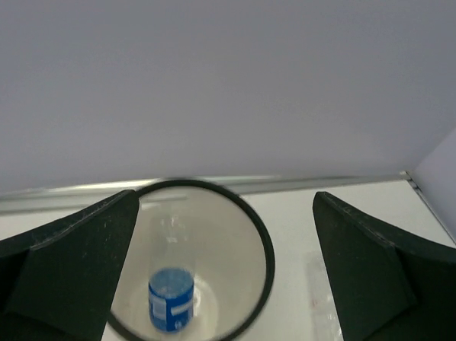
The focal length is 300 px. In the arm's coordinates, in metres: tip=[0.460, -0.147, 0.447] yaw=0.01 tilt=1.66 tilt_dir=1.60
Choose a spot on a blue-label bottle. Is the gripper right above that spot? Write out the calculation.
Blue-label bottle: at (171, 302)
Where the gripper would land: below the image
Gap right in the image ≈ -0.014 m
Gap up in the image ≈ 0.033 m
Image right, in the arm's axes = (cos(yaw), sin(yaw)) = (cos(0.01), sin(0.01)) = (1.000, 0.010)
Image up, in the arm's axes = (-sin(yaw), cos(yaw)) = (-0.010, 1.000)
Move = gap right × image right + gap up × image up = -0.014 × (1.000, 0.010) + 0.033 × (-0.010, 1.000) = (-0.014, 0.033) m
New position = tip + move = (0.460, -0.147) + (-0.014, 0.033) = (0.446, -0.114) m
Length of the move = √((-0.014)² + 0.033²) = 0.036 m
Lined up (within 0.02 m)? 0.036 ≥ 0.02, so no
